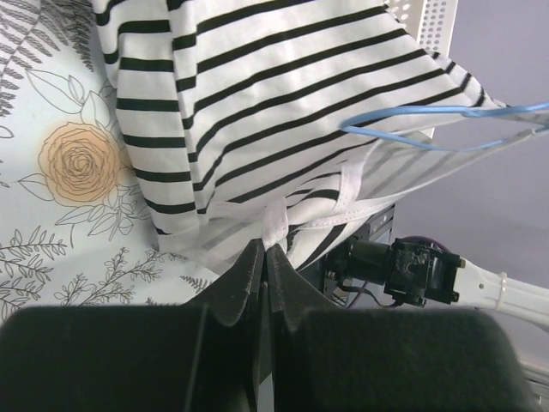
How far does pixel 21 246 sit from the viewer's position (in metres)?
0.14

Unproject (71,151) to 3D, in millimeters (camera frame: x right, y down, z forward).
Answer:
(-92, -27, 157)

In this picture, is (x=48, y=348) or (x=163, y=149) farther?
(x=163, y=149)

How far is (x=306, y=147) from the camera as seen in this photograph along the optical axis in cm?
23.2

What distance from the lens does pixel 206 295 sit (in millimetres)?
86

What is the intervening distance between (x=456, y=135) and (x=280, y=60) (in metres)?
0.59

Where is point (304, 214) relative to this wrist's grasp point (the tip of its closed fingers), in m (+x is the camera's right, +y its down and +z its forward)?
(0.022, -0.015, 0.035)

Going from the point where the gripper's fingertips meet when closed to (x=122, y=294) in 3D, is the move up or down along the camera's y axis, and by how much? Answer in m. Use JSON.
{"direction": "down", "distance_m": 0.031}

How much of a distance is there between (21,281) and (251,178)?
13.7 centimetres

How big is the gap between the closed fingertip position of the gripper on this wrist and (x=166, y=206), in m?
0.07

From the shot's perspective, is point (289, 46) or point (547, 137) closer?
point (289, 46)

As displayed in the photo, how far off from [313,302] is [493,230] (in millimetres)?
729

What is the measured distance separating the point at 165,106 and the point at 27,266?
3.80 inches

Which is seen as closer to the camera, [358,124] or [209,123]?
[209,123]

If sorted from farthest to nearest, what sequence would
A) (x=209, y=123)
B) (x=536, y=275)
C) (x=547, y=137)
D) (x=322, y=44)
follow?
(x=536, y=275) > (x=547, y=137) > (x=322, y=44) > (x=209, y=123)

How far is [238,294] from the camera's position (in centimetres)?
8.6

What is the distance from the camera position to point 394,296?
1.514ft

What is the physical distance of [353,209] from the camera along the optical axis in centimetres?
20.4

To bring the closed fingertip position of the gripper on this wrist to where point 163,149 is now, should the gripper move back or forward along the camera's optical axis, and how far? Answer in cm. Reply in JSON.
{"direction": "forward", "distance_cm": 2.4}

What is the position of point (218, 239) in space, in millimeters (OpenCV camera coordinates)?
(-30, 19, 206)

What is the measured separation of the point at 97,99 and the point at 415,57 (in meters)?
0.21

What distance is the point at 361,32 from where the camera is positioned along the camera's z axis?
0.23m

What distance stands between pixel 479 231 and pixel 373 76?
0.58m

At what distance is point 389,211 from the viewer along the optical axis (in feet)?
2.47

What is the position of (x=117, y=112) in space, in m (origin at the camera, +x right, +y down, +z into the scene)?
(-0.075, -0.048, 0.166)

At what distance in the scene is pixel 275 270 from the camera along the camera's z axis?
106 millimetres

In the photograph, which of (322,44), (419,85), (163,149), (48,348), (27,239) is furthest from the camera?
(419,85)
